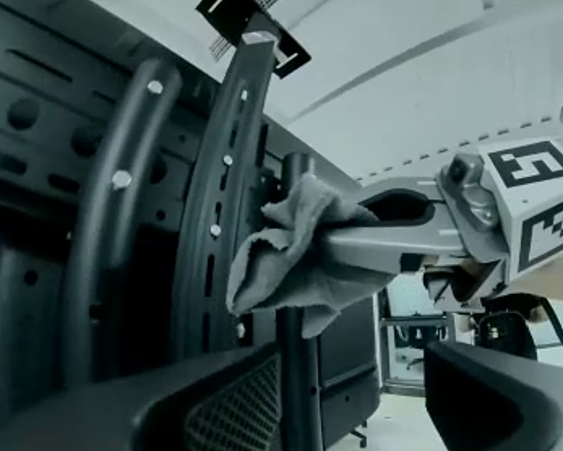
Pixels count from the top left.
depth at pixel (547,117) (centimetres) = 144.2
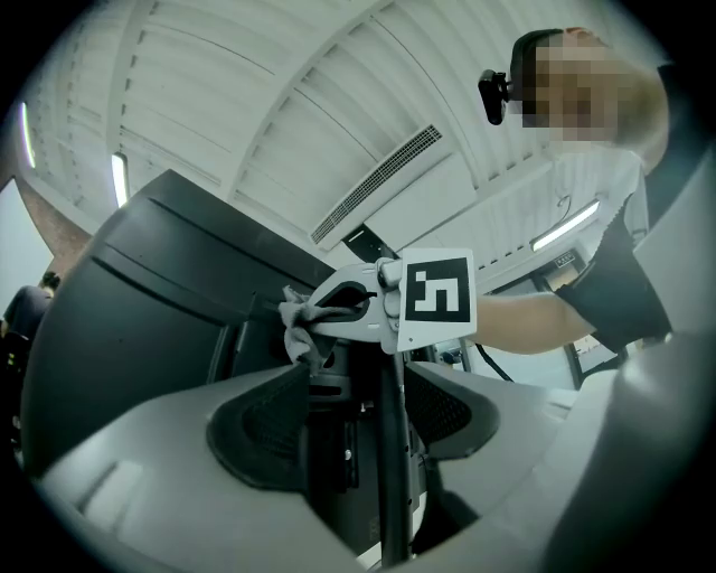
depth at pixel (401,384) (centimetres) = 23.6
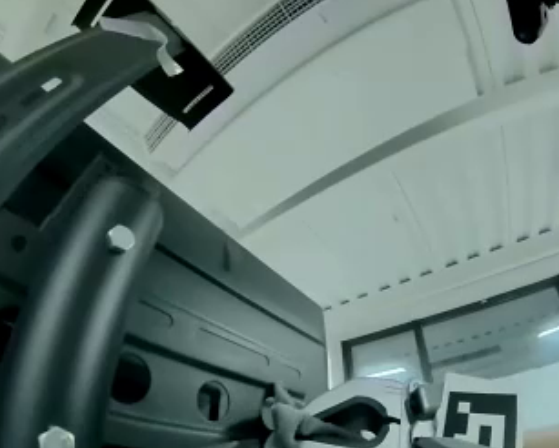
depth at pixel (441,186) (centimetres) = 178.3
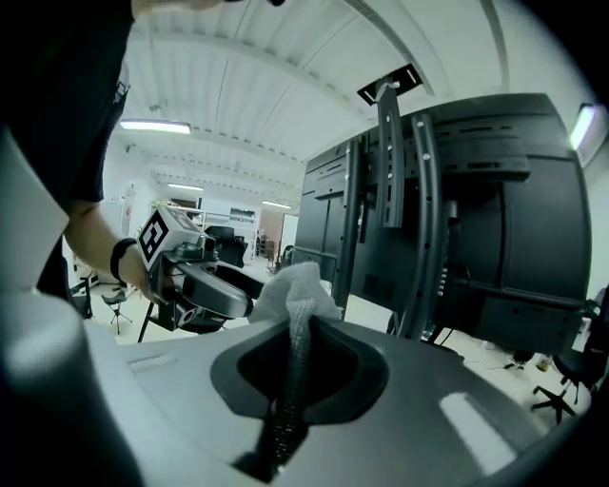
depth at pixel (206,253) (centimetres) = 18.6
